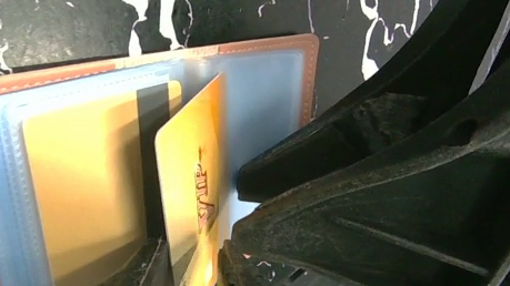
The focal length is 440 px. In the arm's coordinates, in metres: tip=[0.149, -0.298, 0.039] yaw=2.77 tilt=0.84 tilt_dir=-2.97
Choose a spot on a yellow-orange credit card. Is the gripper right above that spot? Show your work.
Yellow-orange credit card: pixel (189, 177)
Where the gripper would land: (184, 242)
Error right in the image ≈ 0.004 m
Error up in the image ≈ 0.023 m
Image right, in the arm's axes = (cos(yaw), sin(yaw)) = (cos(2.77), sin(2.77)) = (-0.932, 0.363)
Image up, in the arm's axes = (-sin(yaw), cos(yaw)) = (-0.363, -0.932)
Move = error right × image right + error up × image up = 0.004 × (-0.932, 0.363) + 0.023 × (-0.363, -0.932) = (-0.012, -0.020) m
New position = tip + move = (0.149, -0.298) + (-0.012, -0.020) = (0.137, -0.318) m
Length of the move = √((-0.012)² + (-0.020)²) = 0.023 m
Lined up (within 0.02 m)? 0.023 ≥ 0.02, so no
